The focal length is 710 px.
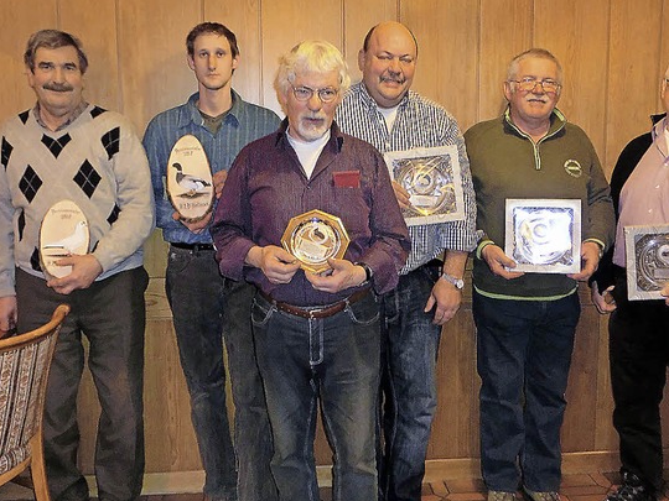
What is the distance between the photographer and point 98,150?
8.22 feet

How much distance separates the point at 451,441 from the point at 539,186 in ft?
4.16

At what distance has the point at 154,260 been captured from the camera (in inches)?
116

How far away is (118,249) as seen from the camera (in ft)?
8.04

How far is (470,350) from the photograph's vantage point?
3097 mm

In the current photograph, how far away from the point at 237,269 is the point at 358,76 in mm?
1308

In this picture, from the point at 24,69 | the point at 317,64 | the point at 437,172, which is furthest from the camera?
the point at 24,69

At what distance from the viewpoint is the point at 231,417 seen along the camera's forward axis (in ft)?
10.00

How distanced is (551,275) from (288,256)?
44.8 inches

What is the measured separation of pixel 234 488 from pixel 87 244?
3.64ft

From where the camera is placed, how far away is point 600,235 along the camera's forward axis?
2554 mm

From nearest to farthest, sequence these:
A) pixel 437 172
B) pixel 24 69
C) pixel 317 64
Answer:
1. pixel 317 64
2. pixel 437 172
3. pixel 24 69

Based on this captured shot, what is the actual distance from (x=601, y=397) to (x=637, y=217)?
1.02 m

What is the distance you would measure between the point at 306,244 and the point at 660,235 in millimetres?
1321

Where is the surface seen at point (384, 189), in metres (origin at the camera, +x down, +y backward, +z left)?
(-0.18, -2.06, -0.15)

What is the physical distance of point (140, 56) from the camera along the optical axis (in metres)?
2.86

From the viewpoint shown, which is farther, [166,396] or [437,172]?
[166,396]

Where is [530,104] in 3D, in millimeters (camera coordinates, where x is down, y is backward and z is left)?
(-531, -2548, -713)

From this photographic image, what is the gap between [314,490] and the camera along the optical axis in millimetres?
2196

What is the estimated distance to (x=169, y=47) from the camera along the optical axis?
2.86 metres

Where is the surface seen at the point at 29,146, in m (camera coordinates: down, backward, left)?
(-0.37, -2.50, 1.07)

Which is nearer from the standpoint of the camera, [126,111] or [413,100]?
[413,100]

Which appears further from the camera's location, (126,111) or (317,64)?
(126,111)
